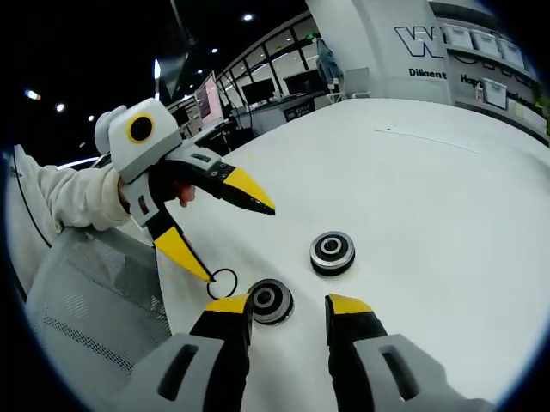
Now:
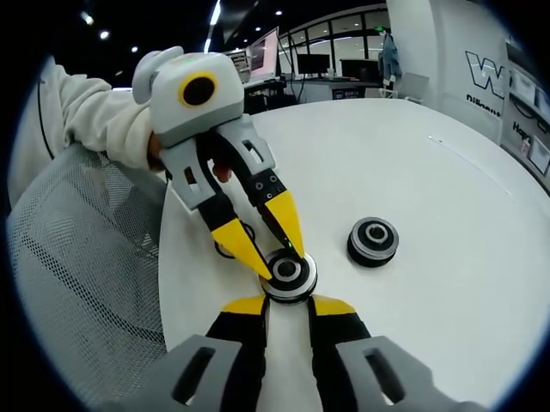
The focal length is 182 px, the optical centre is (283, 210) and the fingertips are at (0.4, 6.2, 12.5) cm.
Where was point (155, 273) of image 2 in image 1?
[169, 327]
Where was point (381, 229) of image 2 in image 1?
[334, 241]
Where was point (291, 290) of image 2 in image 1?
[269, 311]
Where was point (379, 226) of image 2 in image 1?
[332, 238]
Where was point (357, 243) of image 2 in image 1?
[316, 260]
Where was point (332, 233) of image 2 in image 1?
[297, 256]
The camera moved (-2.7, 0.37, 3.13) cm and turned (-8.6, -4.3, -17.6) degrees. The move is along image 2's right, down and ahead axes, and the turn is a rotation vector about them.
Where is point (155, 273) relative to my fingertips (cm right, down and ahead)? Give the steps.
In image 1: (169, 327)
Lens distortion: too large to triangulate
Depth by eye ~ 17.0 cm
Right of the camera ~ -15.5 cm
Down from the camera ~ 7.6 cm
Offset = (right, down, depth) - fingertips = (-15.5, 7.6, 17.0) - (0.4, 6.2, 12.5) = (-15.9, 1.4, 4.5) cm
Is that point where the fingertips would close? no
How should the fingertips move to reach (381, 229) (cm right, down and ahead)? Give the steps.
In image 1: (334, 241)
Lens distortion: too large to triangulate
Depth by eye ~ 13.3 cm
Right of the camera ~ 7.9 cm
Down from the camera ~ 1.5 cm
Offset = (right, down, depth) - fingertips = (7.9, 1.5, 13.3) - (0.4, 6.2, 12.5) = (7.5, -4.7, 0.8) cm
Is that point where the fingertips would close? no
